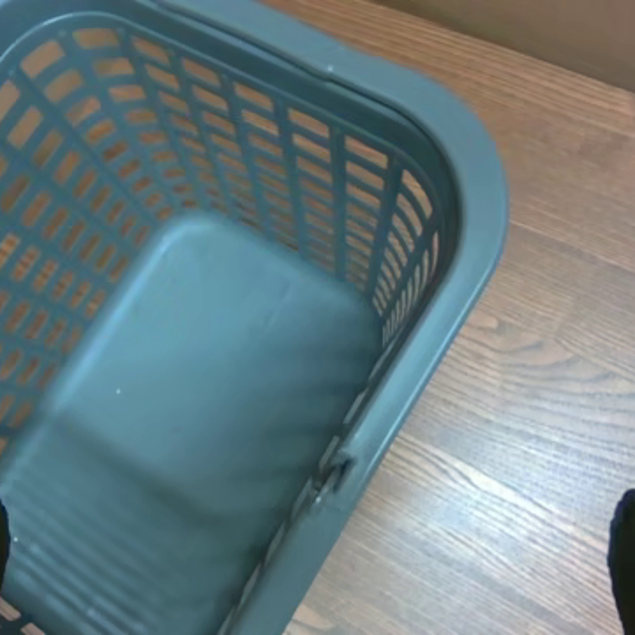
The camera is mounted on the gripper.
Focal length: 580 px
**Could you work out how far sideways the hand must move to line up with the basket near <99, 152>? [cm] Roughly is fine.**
Left by 14 cm.

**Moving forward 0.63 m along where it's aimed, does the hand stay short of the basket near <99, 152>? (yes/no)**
No.

